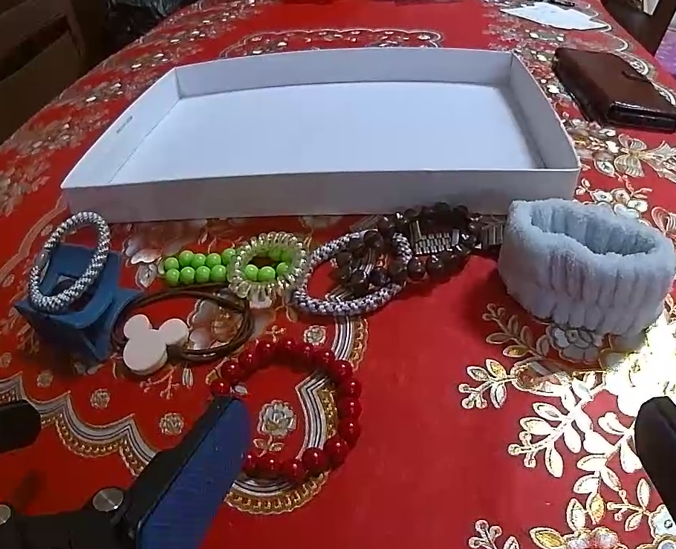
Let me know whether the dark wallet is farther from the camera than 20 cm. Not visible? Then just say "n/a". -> yes
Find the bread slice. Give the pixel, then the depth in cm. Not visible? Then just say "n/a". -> n/a
